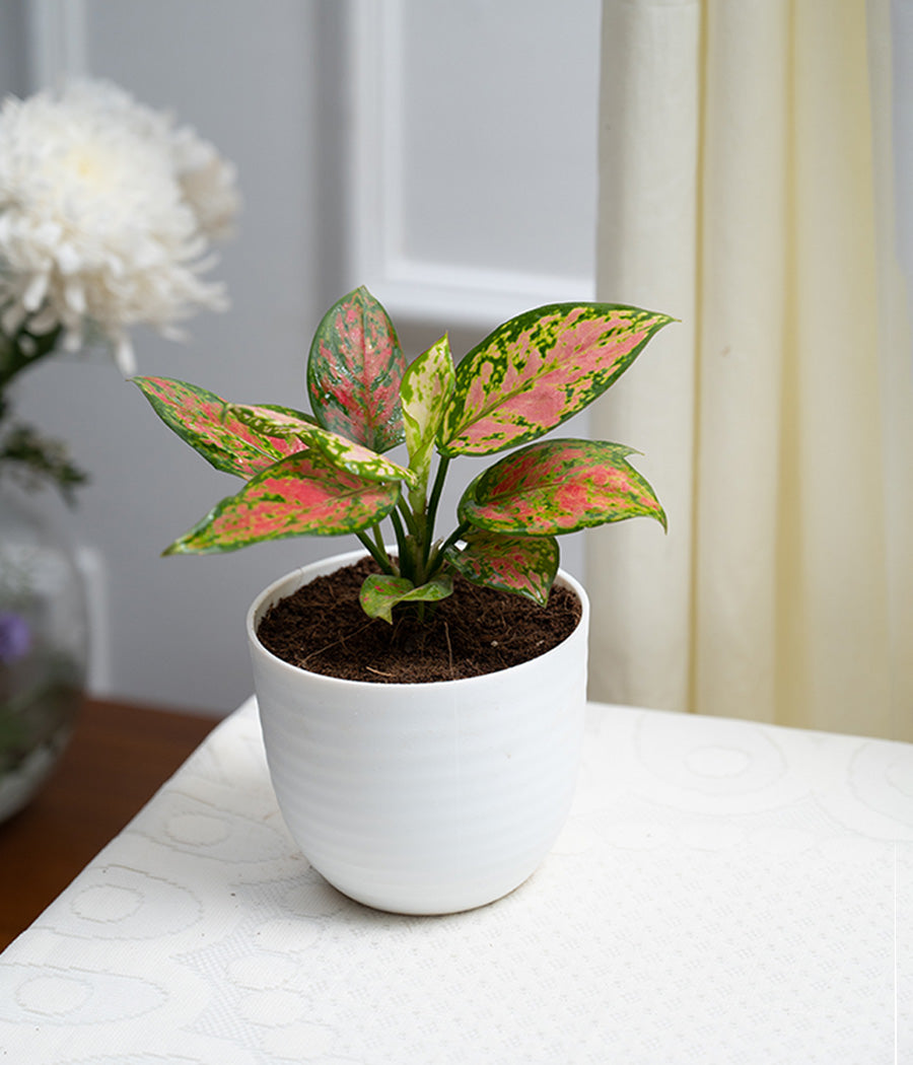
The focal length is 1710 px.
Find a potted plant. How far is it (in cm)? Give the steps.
Location: (336, 475)
Endpoints: (408, 910), (442, 339)
Apparent span = sqrt((442 - 408)**2 + (910 - 339)**2) = 572 px
True span ~ 21.0 cm
Distance = focal length * true span / apparent span = 1710 * 21.0 / 572 = 62.8 cm
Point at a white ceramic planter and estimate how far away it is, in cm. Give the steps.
Location: (423, 769)
Endpoints: (267, 747), (573, 788)
Apparent span = sqrt((573 - 267)**2 + (788 - 747)**2) = 309 px
True span ~ 11.4 cm
Distance = focal length * true span / apparent span = 1710 * 11.4 / 309 = 63.1 cm
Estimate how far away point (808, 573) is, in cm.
86.4
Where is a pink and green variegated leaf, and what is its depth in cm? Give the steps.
Location: (290, 507)
Endpoints: (164, 552), (397, 484)
Apparent span = sqrt((397 - 164)**2 + (552 - 484)**2) = 243 px
True span ~ 8.1 cm
Distance = focal length * true span / apparent span = 1710 * 8.1 / 243 = 57.0 cm
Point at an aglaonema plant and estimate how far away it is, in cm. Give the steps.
Location: (432, 432)
Endpoints: (215, 467), (629, 449)
Apparent span = sqrt((629 - 215)**2 + (467 - 449)**2) = 414 px
True span ~ 15.1 cm
Distance = focal length * true span / apparent span = 1710 * 15.1 / 414 = 62.4 cm
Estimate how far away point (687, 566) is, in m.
0.858
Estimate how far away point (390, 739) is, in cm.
61.4
